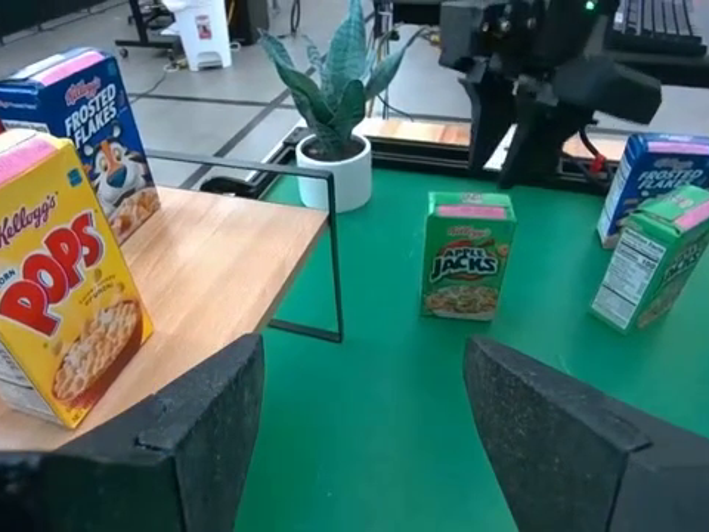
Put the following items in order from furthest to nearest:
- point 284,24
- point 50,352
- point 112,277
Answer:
point 284,24 > point 112,277 > point 50,352

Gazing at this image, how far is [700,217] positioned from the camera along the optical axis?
0.402 meters

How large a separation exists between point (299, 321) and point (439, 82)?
3429 mm

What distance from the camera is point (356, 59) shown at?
583 millimetres

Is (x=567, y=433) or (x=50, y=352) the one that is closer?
(x=567, y=433)

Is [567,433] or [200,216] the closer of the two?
[567,433]

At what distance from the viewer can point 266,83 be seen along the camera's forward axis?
3649 millimetres

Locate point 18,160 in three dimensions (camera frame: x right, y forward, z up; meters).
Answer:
(-0.138, 0.186, 0.043)

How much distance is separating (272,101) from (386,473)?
130.87 inches

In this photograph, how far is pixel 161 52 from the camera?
429.5 centimetres

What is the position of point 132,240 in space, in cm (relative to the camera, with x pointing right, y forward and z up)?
(-16.8, 35.0, 2.0)

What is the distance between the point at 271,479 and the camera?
1.173ft

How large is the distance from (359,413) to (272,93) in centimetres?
342.7

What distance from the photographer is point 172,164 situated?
8.728 ft

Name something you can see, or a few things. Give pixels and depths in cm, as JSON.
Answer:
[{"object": "shelf", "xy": [200, 266], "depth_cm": 32.6}]

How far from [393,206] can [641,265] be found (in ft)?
1.011

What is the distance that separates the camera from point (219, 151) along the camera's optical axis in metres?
2.791

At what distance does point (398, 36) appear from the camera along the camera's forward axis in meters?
1.157
